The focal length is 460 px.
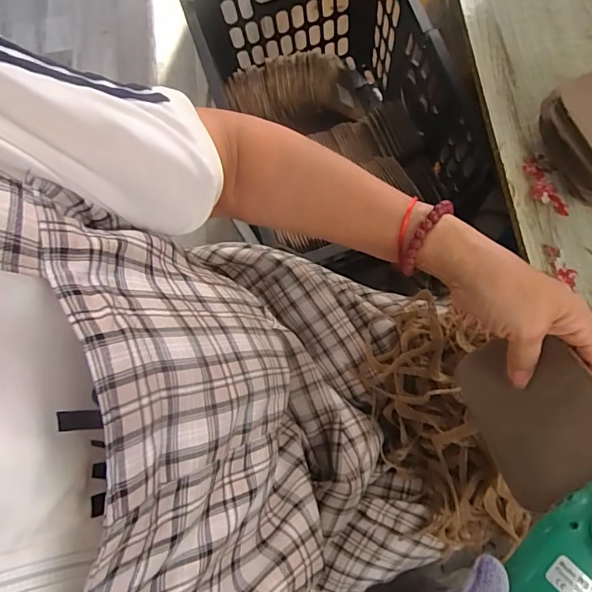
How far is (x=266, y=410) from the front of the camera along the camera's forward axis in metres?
0.28

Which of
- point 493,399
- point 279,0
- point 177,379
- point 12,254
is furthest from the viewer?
point 279,0

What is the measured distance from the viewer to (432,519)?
0.42m

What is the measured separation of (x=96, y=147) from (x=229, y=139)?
0.418ft

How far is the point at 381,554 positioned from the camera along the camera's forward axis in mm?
433

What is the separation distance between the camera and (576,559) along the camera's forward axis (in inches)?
9.23

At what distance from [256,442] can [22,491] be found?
4.88 inches

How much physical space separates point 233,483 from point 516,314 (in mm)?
201

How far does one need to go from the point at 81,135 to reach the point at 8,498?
0.487ft

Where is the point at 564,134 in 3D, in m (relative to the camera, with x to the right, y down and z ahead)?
(0.263, -0.158, 0.435)

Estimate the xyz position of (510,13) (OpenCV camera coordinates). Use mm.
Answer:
(260, -341, 539)

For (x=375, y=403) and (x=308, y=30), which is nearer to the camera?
(x=375, y=403)

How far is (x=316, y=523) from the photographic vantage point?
30.1 centimetres

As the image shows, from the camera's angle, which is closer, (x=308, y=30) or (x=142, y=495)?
(x=142, y=495)

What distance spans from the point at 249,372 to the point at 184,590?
0.348ft

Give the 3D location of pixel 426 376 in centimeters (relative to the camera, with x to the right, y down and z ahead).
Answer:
(12.1, 7.4, 42.0)

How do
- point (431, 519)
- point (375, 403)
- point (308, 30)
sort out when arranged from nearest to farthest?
point (431, 519) → point (375, 403) → point (308, 30)

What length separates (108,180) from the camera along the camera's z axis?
9.16 inches

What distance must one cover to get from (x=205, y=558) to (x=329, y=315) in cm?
26.2

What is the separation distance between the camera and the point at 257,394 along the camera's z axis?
10.36 inches

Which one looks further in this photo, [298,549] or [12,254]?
[298,549]

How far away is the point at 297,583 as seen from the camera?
0.27 metres

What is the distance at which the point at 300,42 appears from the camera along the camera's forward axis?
876mm
